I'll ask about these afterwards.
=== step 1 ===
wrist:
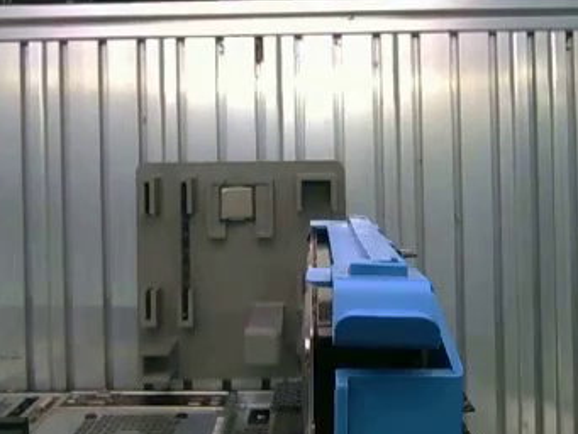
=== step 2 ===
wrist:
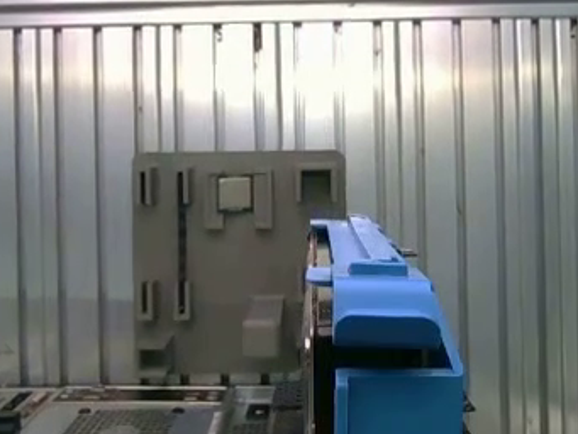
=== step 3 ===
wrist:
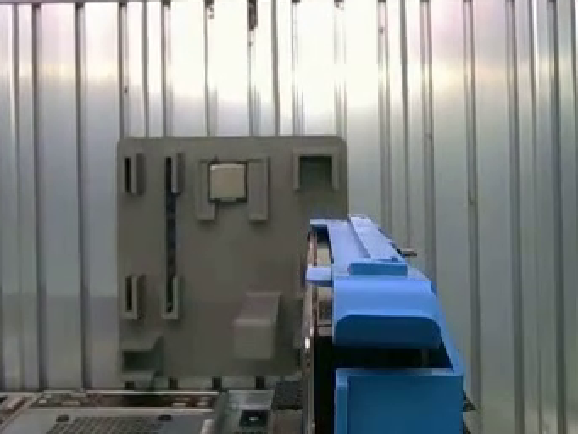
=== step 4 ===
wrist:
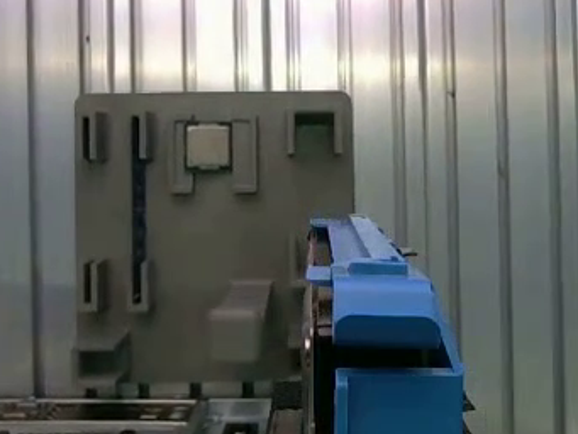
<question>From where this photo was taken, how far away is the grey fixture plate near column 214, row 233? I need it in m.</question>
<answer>~0.511 meters.</answer>
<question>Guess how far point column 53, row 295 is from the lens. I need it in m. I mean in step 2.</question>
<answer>~0.688 meters.</answer>
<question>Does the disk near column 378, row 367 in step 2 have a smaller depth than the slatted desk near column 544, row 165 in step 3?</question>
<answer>Yep.</answer>
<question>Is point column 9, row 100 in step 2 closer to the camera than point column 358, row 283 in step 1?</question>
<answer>Nope.</answer>
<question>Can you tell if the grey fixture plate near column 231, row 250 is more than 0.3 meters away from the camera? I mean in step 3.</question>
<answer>Yep.</answer>
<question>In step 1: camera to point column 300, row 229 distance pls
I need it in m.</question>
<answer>~0.665 meters.</answer>
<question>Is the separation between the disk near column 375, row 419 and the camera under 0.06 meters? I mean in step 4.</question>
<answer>Nope.</answer>
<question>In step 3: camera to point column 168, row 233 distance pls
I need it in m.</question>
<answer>~0.616 meters.</answer>
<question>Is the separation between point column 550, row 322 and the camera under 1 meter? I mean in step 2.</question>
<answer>Yep.</answer>
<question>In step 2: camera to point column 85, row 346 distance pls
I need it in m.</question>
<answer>~0.691 meters.</answer>
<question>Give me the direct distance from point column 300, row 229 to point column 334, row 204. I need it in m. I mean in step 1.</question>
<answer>~0.042 meters.</answer>
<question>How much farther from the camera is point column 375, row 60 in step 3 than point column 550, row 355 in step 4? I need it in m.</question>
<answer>0.090 meters.</answer>
